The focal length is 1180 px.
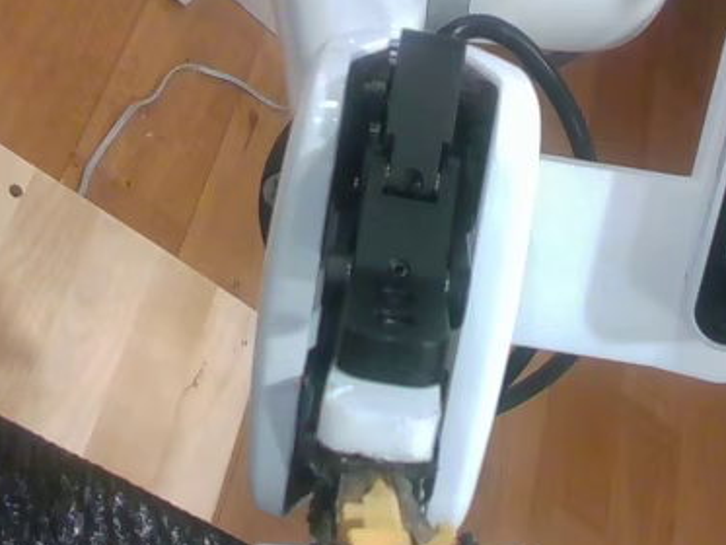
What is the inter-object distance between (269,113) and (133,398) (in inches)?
57.58

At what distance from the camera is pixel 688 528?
246.5 cm

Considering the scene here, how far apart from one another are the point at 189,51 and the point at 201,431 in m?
1.394

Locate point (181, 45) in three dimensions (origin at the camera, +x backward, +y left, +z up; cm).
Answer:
(-201.6, 30.2, 37.9)

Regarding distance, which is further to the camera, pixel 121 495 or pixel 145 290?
pixel 145 290

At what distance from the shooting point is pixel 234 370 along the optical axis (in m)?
0.759

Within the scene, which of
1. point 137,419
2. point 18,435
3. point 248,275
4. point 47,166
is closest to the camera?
point 18,435

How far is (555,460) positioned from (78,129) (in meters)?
1.069

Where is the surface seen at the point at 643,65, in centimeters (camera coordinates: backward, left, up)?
(-299.5, -70.6, 52.2)

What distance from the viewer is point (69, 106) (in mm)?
1823

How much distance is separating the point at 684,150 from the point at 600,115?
1.130 feet

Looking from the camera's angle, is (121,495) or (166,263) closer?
(121,495)

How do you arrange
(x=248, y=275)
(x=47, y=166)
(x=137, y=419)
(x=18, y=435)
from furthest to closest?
(x=248, y=275)
(x=47, y=166)
(x=137, y=419)
(x=18, y=435)

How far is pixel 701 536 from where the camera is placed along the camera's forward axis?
248.9cm

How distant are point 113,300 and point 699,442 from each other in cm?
211.9

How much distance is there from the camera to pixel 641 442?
8.051 ft

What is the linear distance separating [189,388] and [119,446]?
64mm

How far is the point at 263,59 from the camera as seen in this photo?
2146 mm

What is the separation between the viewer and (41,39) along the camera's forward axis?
1.827 meters

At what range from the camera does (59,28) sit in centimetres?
185.7

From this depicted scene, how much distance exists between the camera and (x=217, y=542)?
0.585 metres

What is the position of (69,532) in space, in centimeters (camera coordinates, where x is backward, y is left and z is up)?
(-53.3, 13.1, -11.6)
